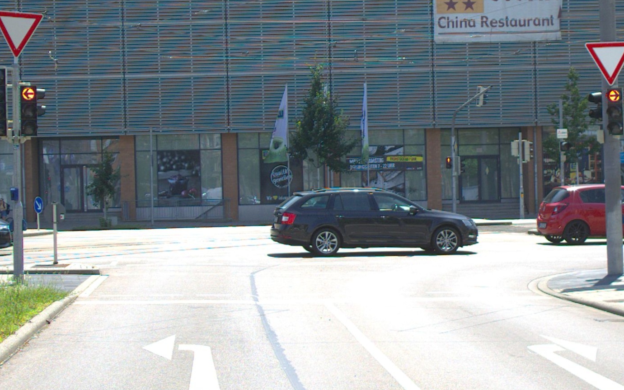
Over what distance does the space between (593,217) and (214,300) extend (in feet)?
58.8

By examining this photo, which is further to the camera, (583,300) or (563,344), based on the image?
(583,300)

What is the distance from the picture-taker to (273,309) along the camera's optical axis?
20738 mm

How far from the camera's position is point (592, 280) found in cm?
2599

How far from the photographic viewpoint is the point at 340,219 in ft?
111

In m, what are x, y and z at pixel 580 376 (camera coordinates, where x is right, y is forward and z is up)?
(2.29, 13.19, -1.54)

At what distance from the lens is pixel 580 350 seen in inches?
606

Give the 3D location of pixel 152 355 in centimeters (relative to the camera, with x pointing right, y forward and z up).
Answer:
(-153, 1483, -153)

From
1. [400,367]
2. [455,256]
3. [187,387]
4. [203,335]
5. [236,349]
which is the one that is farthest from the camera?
[455,256]

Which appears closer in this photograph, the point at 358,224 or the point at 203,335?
the point at 203,335

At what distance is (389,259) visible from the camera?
32630mm

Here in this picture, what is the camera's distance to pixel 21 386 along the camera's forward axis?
12302mm

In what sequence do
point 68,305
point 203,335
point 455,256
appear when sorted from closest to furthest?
point 203,335, point 68,305, point 455,256

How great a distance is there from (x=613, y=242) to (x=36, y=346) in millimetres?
26006

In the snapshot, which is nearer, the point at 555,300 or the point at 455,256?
the point at 555,300

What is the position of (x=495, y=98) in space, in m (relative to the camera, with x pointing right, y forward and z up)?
(8.19, 69.04, 4.28)

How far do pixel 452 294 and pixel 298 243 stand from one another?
10.6 m

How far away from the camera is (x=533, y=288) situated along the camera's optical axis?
24.6m

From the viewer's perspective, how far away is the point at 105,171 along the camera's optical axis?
71.3 meters

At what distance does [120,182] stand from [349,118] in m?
11.2

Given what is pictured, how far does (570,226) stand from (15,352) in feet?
83.8

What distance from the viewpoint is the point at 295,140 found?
79.3 metres

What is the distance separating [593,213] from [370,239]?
7043 mm
